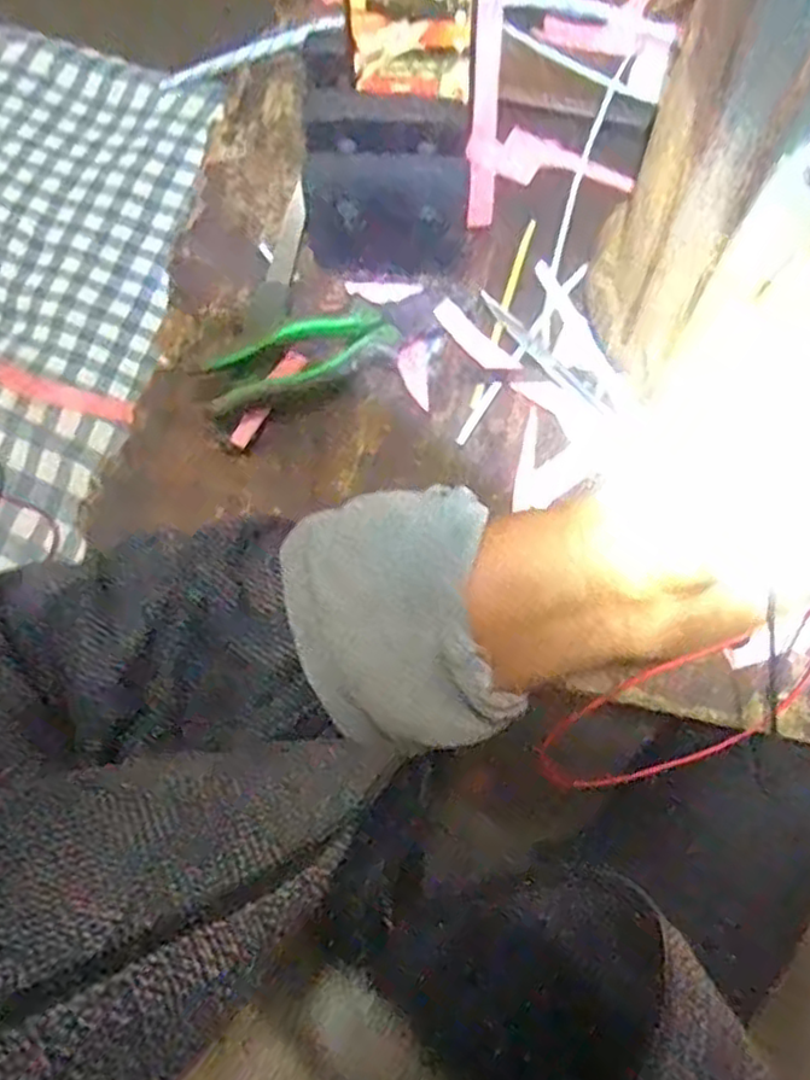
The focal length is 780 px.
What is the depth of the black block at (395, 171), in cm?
51.3
